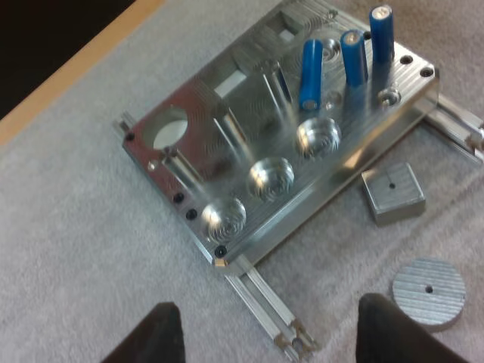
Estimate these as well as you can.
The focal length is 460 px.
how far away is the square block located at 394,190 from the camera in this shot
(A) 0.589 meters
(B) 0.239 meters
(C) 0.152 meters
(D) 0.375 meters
D
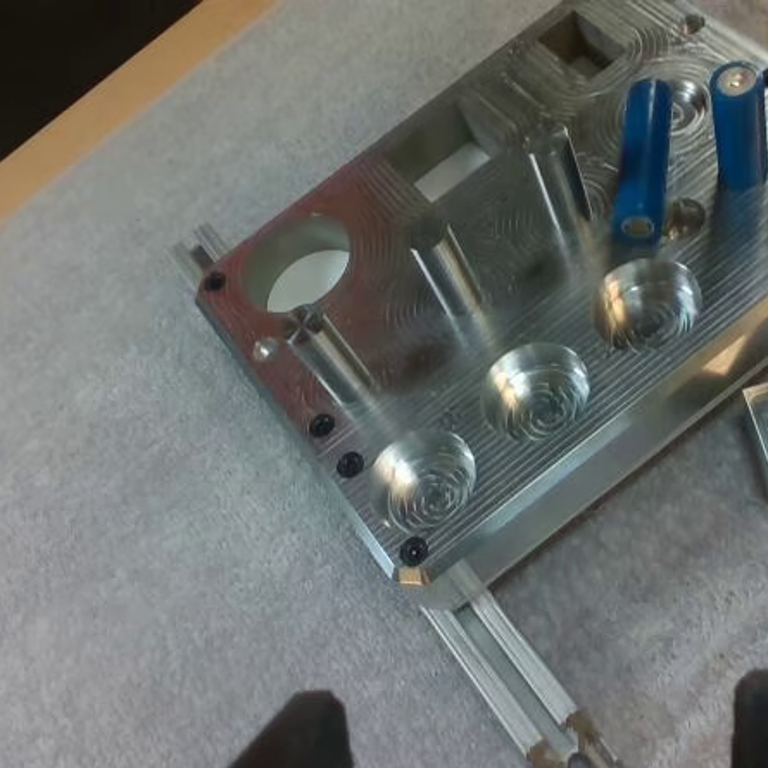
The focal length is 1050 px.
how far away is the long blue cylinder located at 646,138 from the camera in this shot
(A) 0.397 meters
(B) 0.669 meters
A
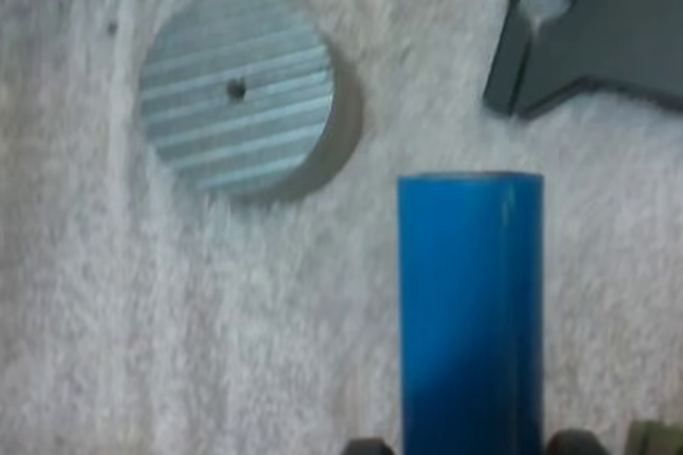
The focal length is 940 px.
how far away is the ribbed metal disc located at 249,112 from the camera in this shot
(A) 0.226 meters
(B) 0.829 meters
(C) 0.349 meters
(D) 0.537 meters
A
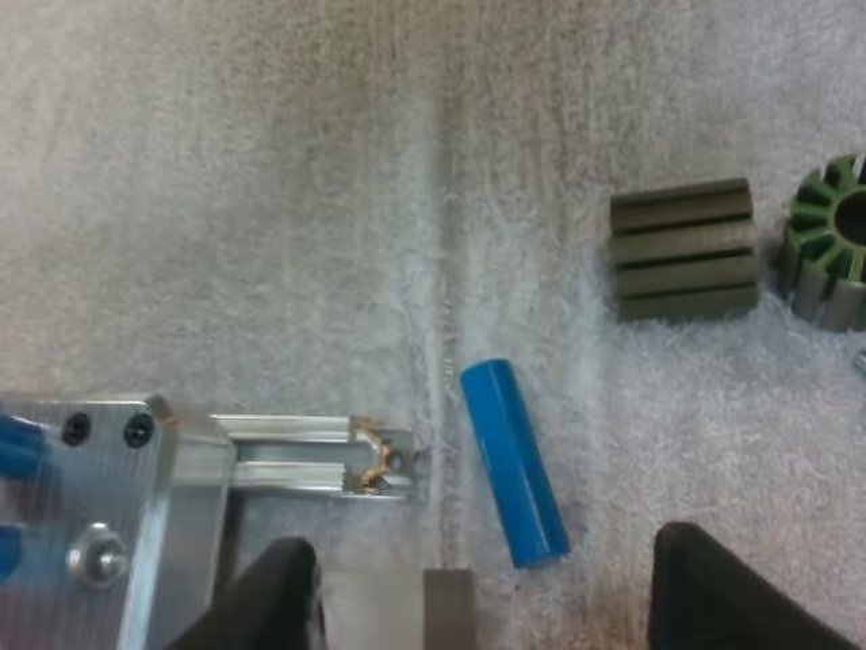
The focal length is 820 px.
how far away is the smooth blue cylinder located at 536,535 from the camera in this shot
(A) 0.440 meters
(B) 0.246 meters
B
